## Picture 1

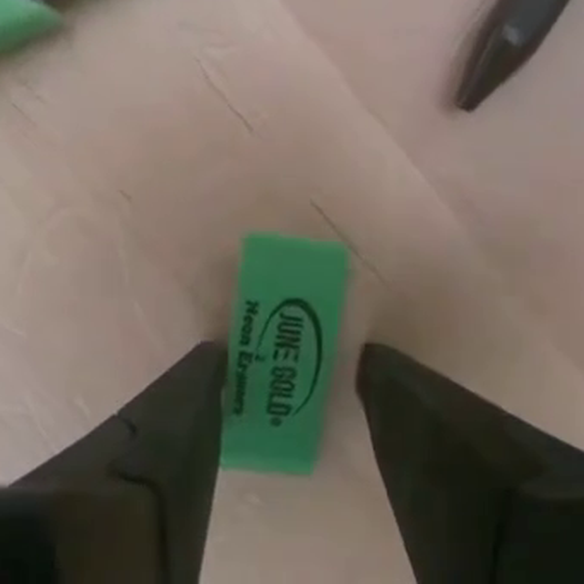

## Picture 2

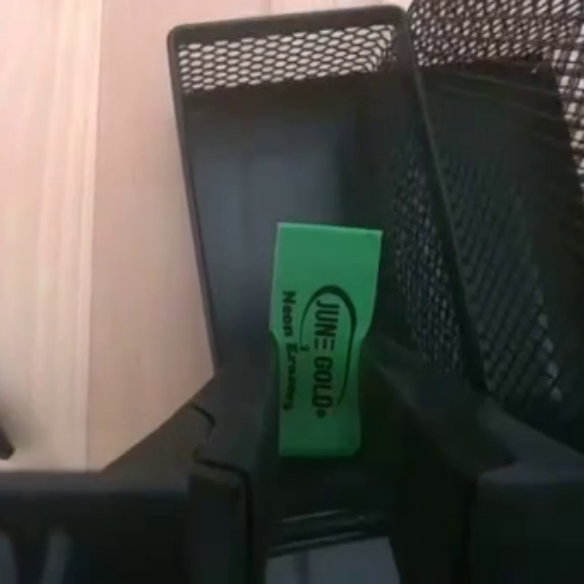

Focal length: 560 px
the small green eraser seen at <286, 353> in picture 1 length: 42 millimeters
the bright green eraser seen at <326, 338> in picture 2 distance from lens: 98 millimeters
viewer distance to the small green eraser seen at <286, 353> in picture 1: 96 millimeters
